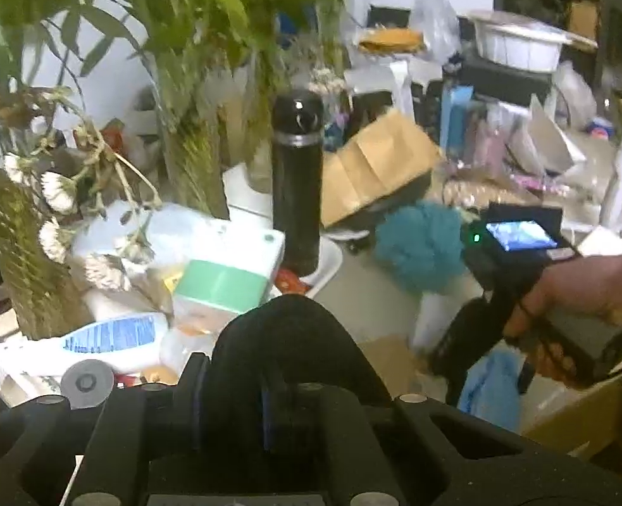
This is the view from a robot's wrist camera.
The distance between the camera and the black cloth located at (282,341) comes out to one hundred twenty-nine millimetres.
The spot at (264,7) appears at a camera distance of six hundred twenty-eight millimetres.
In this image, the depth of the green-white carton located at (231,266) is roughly four hundred eighty-seven millimetres.
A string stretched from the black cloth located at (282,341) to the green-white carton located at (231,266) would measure three hundred sixty-six millimetres.
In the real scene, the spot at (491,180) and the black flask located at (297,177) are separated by four hundred millimetres, point to point.
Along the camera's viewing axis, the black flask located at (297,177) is five hundred thirty-five millimetres out.
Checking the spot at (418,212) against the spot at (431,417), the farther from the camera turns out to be the spot at (418,212).
